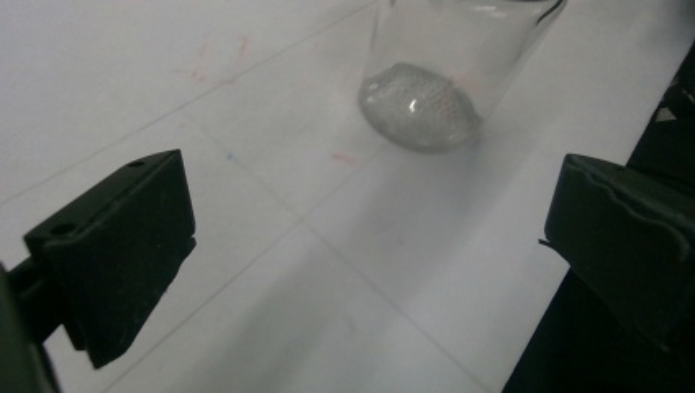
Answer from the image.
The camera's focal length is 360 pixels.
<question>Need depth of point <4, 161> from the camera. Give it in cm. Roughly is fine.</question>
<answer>The camera is 16 cm from point <4, 161>.</answer>
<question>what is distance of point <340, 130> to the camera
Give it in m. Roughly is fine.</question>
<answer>Somewhere near 0.20 m.</answer>
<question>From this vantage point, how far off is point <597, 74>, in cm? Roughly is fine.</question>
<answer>26 cm.</answer>
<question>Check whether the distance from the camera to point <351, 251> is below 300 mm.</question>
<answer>Yes</answer>
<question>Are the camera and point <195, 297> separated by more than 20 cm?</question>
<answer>No</answer>
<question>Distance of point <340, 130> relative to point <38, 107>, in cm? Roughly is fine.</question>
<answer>15 cm</answer>
